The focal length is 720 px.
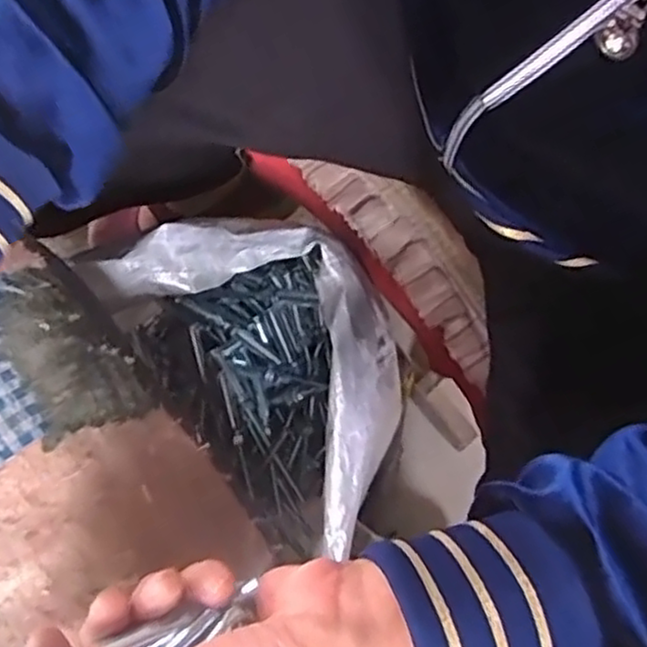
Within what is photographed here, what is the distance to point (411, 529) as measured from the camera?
791 millimetres

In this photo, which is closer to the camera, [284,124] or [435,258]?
[284,124]

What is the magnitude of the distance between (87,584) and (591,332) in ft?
0.954

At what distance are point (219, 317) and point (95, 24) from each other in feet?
1.169

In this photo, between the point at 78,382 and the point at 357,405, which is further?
the point at 357,405

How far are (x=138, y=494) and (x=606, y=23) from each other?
0.262 metres

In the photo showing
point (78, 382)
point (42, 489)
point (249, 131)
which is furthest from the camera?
point (249, 131)

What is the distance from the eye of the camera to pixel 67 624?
0.299 meters

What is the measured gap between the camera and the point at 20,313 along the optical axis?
0.348 metres

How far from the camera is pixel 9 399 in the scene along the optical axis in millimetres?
321

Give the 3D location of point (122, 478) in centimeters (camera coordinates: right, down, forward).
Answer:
(-9.1, 7.0, 32.4)

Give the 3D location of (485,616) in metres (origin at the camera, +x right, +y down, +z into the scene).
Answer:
(0.054, 0.098, 0.238)

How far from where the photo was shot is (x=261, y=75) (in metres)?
0.395

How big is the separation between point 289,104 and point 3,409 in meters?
0.233

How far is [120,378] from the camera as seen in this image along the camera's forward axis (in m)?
0.371

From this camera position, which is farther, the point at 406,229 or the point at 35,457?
the point at 406,229

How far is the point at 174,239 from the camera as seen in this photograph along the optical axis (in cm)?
49.1

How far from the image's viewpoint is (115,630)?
0.258m

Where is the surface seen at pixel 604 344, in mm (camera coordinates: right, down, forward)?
(156, 11, 397)

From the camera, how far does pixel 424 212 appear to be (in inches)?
20.86

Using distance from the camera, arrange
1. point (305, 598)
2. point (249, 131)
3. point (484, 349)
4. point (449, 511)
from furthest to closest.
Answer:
point (449, 511) → point (484, 349) → point (249, 131) → point (305, 598)

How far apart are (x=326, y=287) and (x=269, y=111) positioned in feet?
0.381

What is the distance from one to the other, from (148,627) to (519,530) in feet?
0.460
